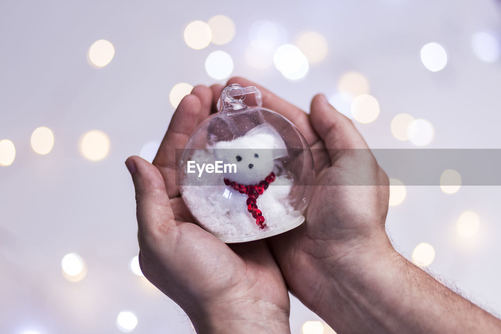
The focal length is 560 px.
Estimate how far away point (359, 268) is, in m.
0.353
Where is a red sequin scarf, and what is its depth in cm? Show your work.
Pixel: (253, 196)
Endpoints: (250, 184), (261, 228)
Apparent size = √((261 − 250)² + (228 − 184)²) = 45 px
True size ≈ 2.7 cm
Distance = focal length × true size / apparent size = 560 × 2.7 / 45 = 33.6 cm
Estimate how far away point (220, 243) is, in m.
0.337
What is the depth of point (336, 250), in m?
0.361
